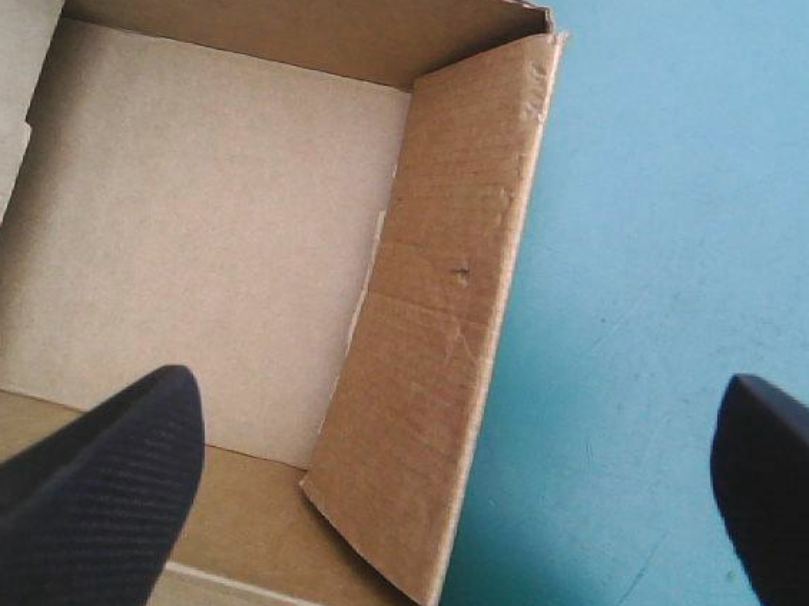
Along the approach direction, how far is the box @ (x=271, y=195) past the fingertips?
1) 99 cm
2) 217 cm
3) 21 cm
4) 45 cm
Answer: 3)
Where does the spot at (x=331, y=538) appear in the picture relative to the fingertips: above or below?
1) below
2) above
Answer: 1)
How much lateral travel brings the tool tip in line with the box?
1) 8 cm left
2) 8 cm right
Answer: 1)
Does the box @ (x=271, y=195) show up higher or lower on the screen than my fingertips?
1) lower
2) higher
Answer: 2)
